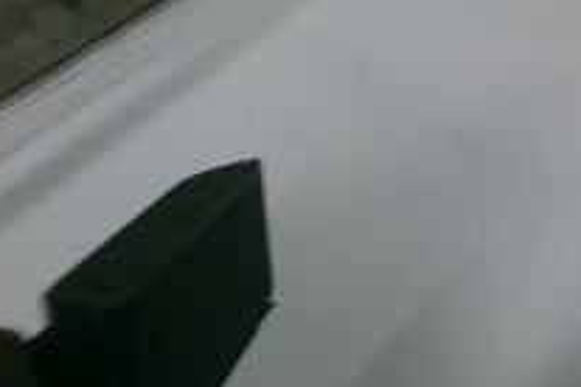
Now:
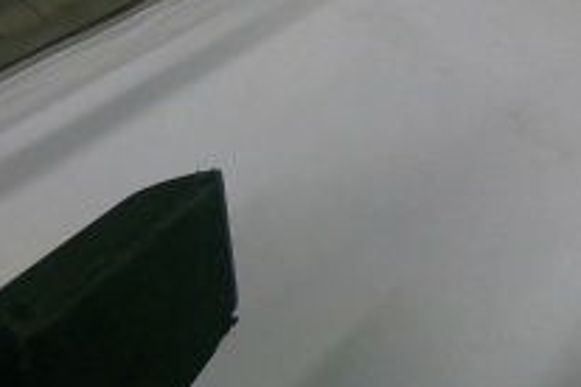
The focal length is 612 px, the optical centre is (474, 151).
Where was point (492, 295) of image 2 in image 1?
[445, 314]
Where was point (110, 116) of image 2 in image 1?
[58, 169]
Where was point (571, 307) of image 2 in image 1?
[524, 318]
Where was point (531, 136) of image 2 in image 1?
[480, 148]
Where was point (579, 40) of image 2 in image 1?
[525, 45]
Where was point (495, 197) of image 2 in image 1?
[445, 214]
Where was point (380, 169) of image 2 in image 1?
[329, 197]
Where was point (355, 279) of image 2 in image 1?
[308, 310]
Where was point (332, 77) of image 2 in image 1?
[278, 107]
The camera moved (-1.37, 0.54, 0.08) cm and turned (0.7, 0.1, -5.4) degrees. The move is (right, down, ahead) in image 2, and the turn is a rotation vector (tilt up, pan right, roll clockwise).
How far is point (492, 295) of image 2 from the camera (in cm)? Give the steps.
In image 1: (445, 314)
Lens distortion: small
Corrected for the turn = (445, 314) rotated by (-0.7, -0.1, 5.4) degrees = (428, 319)
Shift in x = 428 − 492 = -64 px
Pixels from centre = 428 − 474 = -46 px
Depth = (focal length × move right − pixels from centre × move ahead) / shift = (612 × (-1.37) − (-46) × 0.08) / (-64) = (-838.44 − (-3.68)) / (-64) = -834.76 / (-64) = 13.0 cm
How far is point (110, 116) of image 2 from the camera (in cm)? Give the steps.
In image 1: (58, 169)
Lens distortion: small
Corrected for the turn = (58, 169) rotated by (-0.7, -0.1, 5.4) degrees = (56, 137)
Shift in x = 56 − 110 = -54 px
Pixels from centre = 56 − 474 = -418 px
Depth = (focal length × move right − pixels from centre × move ahead) / shift = (612 × (-1.37) − (-418) × 0.08) / (-54) = (-838.44 − (-33.44)) / (-54) = -805 / (-54) = 14.9 cm
